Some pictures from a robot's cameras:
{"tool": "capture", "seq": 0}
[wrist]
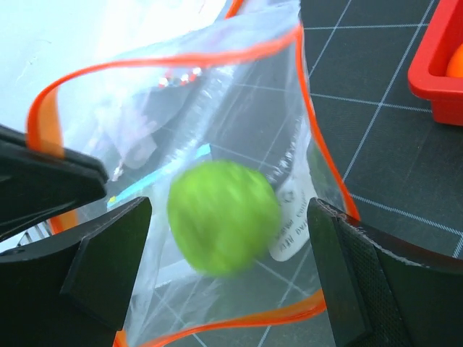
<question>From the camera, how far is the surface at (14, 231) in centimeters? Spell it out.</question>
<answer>Twelve centimetres.</answer>
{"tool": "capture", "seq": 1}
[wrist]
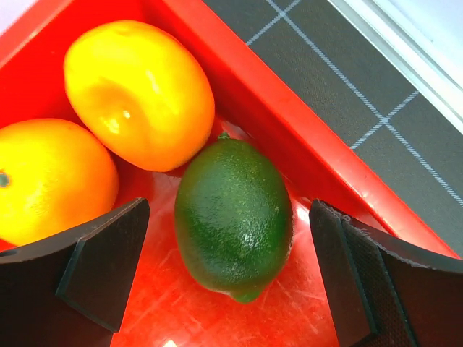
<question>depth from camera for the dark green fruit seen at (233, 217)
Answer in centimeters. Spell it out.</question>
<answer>Fourteen centimetres.</answer>
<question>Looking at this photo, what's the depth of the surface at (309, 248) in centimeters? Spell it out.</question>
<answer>Nineteen centimetres.</answer>
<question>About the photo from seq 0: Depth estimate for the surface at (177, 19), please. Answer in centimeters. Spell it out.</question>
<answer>Sixty-three centimetres.</answer>
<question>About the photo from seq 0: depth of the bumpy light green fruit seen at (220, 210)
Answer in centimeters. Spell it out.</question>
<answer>Eighteen centimetres.</answer>
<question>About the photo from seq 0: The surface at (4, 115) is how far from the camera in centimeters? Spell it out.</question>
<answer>Fifty-four centimetres.</answer>
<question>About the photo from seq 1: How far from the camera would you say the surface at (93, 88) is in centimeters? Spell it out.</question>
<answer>Fourteen centimetres.</answer>
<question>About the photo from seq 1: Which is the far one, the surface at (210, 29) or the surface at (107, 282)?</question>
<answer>The surface at (210, 29).</answer>
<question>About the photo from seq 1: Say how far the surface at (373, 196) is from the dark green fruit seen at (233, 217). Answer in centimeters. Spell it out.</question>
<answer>Six centimetres.</answer>
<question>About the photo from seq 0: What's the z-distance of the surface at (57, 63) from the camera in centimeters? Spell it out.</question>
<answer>Fifty-eight centimetres.</answer>
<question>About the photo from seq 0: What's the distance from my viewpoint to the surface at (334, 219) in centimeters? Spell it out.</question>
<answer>Eleven centimetres.</answer>
